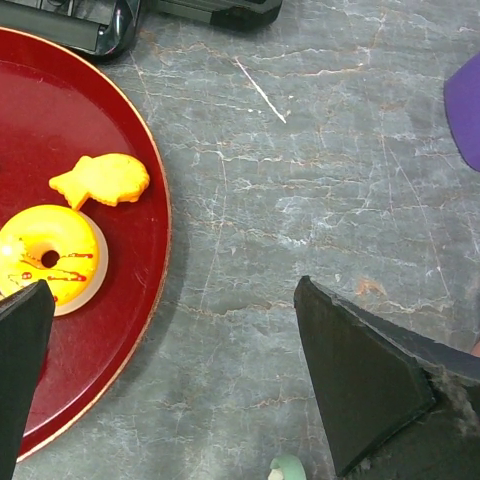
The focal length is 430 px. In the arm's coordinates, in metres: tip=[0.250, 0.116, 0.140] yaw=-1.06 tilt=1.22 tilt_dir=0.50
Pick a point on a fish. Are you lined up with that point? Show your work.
Fish: at (107, 179)
Spot straight below the gripper: (165, 335)
Offset right in the image ≈ -0.039 m
Offset up in the image ≈ 0.095 m
Image right, in the arm's axes = (cos(yaw), sin(yaw)) = (cos(-1.06), sin(-1.06)) = (0.489, -0.872)
Image up, in the arm's axes = (-sin(yaw), cos(yaw)) = (0.872, 0.489)
Move = offset right × image right + offset up × image up = -0.039 × (0.489, -0.872) + 0.095 × (0.872, 0.489) = (0.064, 0.080) m
Goal = tip + move = (0.250, 0.116) + (0.064, 0.080) = (0.314, 0.196) m
Length of the move = √(0.064² + 0.080²) = 0.102 m
Lined up (within 0.02 m)? 0.102 ≥ 0.02, so no
